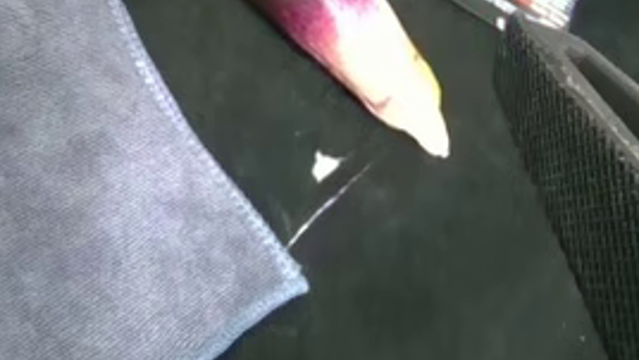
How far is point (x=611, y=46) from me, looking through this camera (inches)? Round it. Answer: ~16 in
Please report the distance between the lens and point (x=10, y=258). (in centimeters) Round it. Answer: ~21 cm
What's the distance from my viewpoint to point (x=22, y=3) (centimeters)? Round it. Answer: ~23 cm
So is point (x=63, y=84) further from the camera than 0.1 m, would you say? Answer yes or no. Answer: yes
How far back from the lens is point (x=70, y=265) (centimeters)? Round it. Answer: ~22 cm
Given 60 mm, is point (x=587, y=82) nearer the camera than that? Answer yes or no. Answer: no
